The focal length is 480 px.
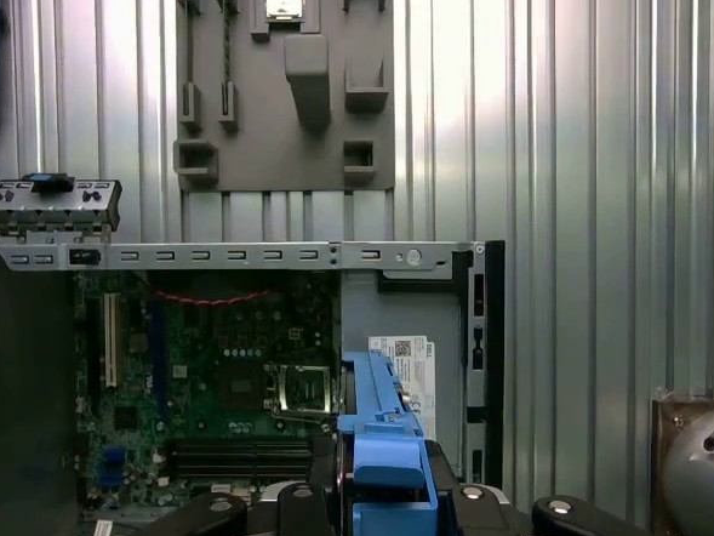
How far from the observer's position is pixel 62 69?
0.453 m

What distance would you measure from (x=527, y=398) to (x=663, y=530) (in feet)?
0.610

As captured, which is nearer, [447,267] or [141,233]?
[447,267]

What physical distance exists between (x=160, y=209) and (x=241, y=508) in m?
0.404

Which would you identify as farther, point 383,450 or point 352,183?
point 352,183

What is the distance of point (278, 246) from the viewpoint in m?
0.291

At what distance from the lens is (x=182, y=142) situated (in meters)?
0.413

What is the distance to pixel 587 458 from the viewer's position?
473 millimetres

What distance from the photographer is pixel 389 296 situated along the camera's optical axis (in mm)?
309

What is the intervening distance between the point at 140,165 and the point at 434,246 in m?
0.314

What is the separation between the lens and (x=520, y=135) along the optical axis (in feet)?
1.537

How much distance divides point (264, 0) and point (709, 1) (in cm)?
43.0

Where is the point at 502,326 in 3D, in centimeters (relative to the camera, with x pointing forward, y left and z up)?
(29.8, -9.0, -3.6)

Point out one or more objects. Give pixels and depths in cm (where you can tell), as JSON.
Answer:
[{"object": "rail", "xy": [380, 427], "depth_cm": 14.3}, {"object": "power supply", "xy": [412, 365], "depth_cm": 31.0}, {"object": "motherboard", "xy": [224, 365], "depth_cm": 44.6}, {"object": "bracket", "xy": [51, 206], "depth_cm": 32.4}, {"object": "fixture plate", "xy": [284, 87]}]

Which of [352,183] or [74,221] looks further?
[352,183]

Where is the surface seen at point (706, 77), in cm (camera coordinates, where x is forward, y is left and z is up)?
(47.6, -34.1, 18.7)

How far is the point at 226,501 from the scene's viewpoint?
0.347 ft

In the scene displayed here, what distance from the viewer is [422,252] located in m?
0.295
